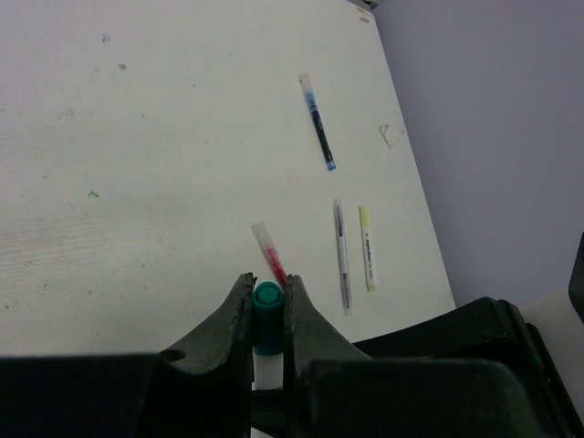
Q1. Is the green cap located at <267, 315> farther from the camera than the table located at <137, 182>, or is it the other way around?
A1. table

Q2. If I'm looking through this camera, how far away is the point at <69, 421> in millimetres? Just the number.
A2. 30

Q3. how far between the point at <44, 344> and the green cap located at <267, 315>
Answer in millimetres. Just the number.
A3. 211

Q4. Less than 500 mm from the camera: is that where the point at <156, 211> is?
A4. Yes.

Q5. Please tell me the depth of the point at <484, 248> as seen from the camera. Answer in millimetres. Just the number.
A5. 678

